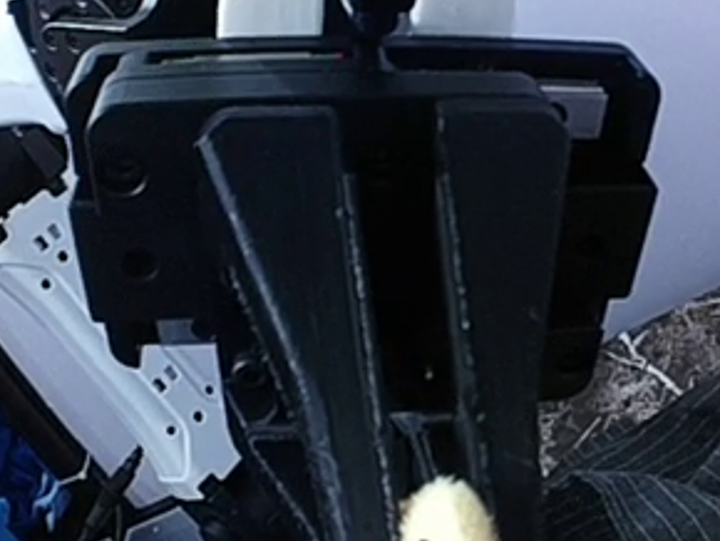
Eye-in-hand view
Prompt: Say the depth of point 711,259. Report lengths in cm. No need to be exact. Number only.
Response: 67

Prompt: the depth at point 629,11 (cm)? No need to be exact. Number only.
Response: 59

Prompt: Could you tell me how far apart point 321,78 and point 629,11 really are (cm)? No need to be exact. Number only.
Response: 53

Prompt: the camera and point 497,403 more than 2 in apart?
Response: Yes.

